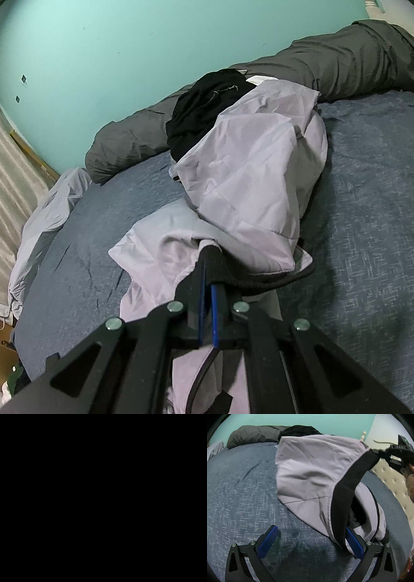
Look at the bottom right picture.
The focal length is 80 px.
- lens-to-surface at column 300, row 521 distance: 144 mm
- the surface at column 282, row 484 ↔ the surface at column 300, row 521 distance: 81 mm
- measured depth of the surface at column 292, row 506: 153 mm
